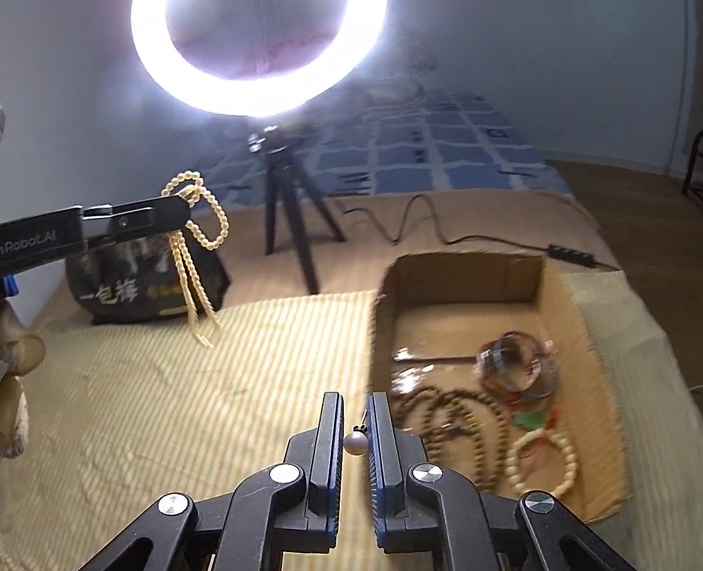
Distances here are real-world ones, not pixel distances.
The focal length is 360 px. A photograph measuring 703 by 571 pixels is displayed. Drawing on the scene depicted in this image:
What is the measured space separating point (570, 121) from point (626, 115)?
0.332m

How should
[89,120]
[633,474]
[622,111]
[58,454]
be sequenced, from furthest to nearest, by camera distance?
[622,111], [89,120], [58,454], [633,474]

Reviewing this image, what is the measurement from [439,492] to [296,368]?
29.1cm

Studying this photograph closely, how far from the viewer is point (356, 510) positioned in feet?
0.761

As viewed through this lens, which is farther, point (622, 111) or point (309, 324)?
point (622, 111)

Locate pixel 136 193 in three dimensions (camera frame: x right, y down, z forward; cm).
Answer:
(-56.3, -25.0, 81.6)

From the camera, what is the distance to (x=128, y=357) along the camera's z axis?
0.387 meters

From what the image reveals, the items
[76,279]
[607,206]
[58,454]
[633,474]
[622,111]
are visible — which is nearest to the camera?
[633,474]

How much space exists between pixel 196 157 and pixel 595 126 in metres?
1.735

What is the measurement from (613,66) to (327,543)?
1.942 metres

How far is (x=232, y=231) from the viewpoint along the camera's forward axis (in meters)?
0.592

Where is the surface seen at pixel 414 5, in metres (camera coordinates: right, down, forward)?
(0.256, -1.168, 1.160)

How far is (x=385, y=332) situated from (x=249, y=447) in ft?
0.523

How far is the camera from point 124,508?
0.779ft

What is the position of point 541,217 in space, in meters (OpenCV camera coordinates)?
(0.295, -0.110, 0.508)

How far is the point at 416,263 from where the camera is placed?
0.358 m

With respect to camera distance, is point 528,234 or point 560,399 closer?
point 560,399

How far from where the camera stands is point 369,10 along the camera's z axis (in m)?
0.282

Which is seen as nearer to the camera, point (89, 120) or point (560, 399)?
point (560, 399)

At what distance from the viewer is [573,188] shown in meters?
1.259

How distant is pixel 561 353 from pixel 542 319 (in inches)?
2.18

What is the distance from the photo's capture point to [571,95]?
1.280 m

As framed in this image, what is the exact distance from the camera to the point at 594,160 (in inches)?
56.91
